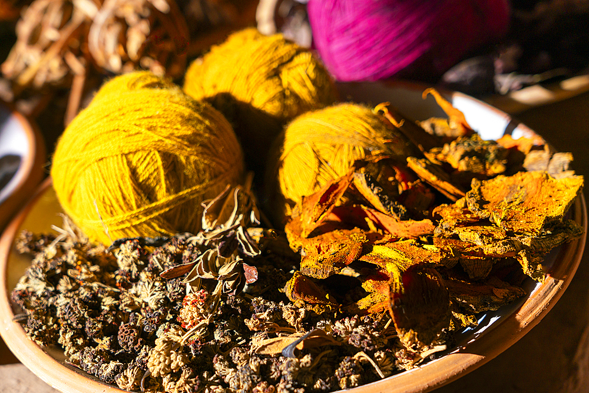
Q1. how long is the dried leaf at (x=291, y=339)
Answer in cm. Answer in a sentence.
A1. I'd guess 3.3 cm.

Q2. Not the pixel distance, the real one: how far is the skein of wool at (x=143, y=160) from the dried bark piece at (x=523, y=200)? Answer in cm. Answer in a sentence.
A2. The distance is about 16.2 cm.

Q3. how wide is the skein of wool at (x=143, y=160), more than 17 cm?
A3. No.

